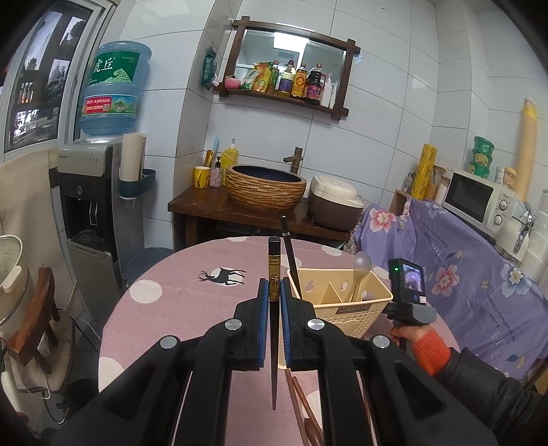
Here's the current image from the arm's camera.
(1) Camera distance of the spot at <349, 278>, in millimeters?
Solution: The distance between the lens and the spot at <349, 278> is 300 millimeters.
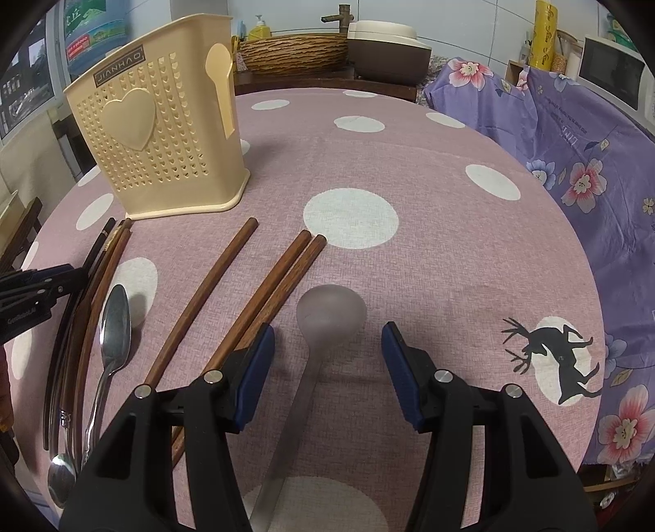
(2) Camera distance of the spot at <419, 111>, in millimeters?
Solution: The distance between the lens and the spot at <419, 111> is 369 millimeters.
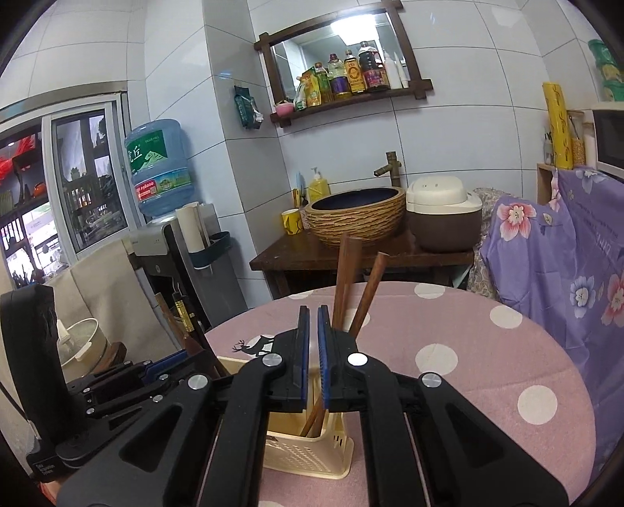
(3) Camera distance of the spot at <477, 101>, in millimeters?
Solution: The distance between the lens and the spot at <477, 101> is 705 millimeters.
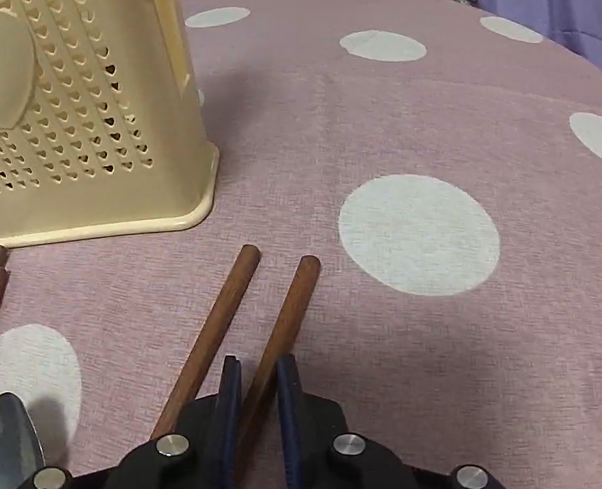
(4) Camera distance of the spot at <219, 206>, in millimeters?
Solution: The distance between the lens and the spot at <219, 206> is 183 millimeters.
